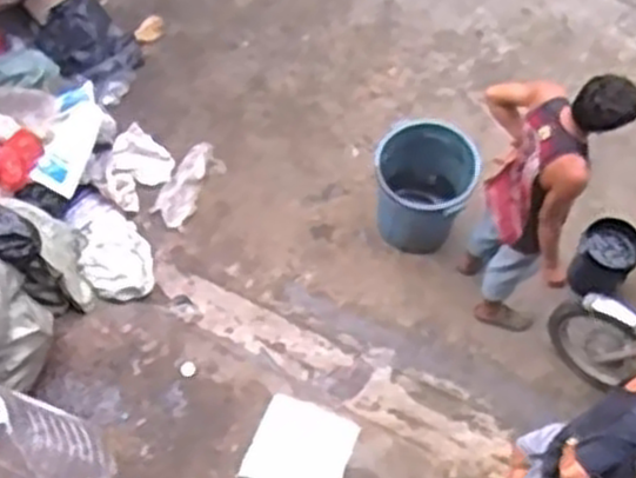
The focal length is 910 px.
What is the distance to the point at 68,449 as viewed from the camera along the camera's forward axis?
863 millimetres

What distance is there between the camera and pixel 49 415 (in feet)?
2.75

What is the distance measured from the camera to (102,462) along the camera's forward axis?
2.876ft

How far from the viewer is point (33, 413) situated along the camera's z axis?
833mm

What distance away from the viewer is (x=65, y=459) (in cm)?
87.0

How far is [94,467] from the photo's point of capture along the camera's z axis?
876 mm
